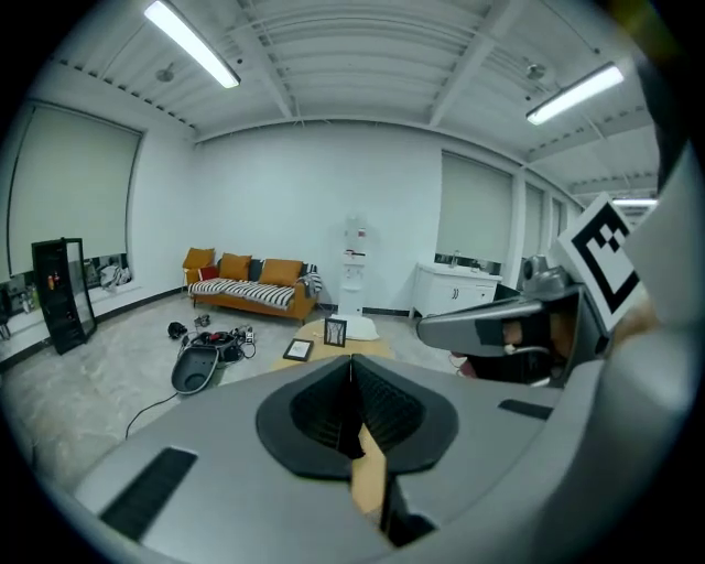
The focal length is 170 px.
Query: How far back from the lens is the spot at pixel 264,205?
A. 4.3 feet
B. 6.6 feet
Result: B. 6.6 feet
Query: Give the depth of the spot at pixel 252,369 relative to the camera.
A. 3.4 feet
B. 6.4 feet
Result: A. 3.4 feet
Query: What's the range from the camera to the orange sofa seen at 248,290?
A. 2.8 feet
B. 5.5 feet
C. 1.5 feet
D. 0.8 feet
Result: B. 5.5 feet
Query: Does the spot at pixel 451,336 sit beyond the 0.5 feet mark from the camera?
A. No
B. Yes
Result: A. No
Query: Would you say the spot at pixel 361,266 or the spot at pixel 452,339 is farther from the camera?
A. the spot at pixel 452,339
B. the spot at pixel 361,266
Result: B. the spot at pixel 361,266
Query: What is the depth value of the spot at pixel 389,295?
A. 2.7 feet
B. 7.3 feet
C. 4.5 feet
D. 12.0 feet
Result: B. 7.3 feet
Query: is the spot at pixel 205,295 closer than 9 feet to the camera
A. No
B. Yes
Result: B. Yes
